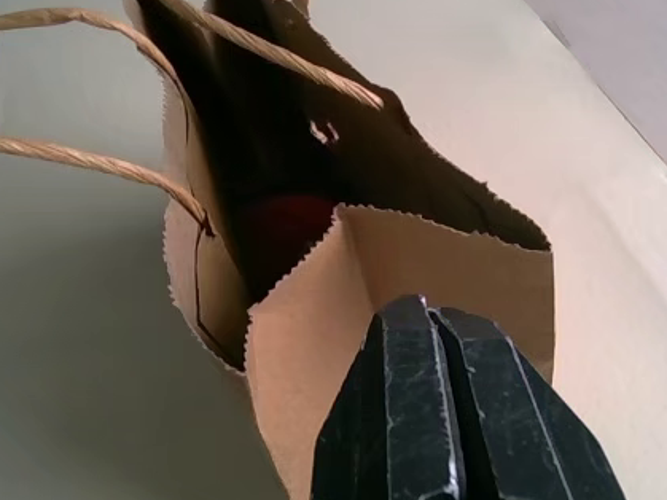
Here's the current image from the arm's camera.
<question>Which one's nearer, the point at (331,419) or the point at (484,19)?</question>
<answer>The point at (331,419).</answer>
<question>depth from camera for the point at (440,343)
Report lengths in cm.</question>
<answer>~7.6 cm.</answer>
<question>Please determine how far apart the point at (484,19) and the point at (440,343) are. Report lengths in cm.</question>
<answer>~40.9 cm.</answer>
